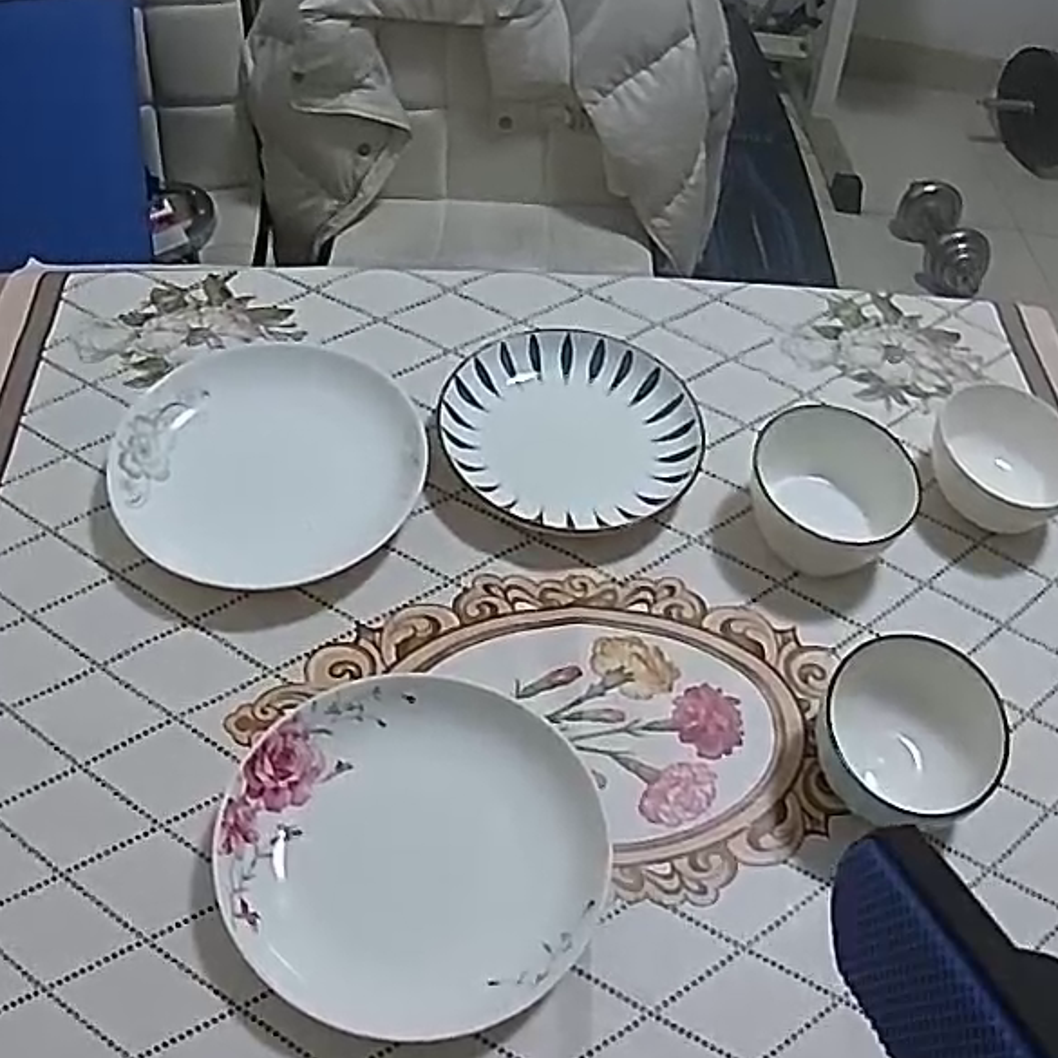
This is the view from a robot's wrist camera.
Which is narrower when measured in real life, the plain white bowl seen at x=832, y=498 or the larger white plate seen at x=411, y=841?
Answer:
The plain white bowl.
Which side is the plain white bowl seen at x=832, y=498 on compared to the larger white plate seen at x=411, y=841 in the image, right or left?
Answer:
Right.
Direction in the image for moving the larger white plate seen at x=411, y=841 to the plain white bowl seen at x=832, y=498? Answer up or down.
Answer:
Up.
